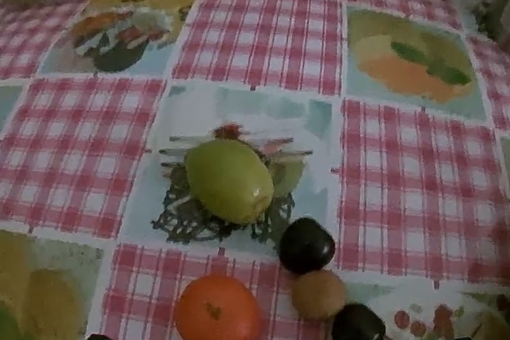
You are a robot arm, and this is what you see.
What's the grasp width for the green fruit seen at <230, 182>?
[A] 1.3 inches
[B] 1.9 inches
B
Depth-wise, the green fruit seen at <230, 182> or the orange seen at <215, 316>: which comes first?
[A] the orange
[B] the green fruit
A
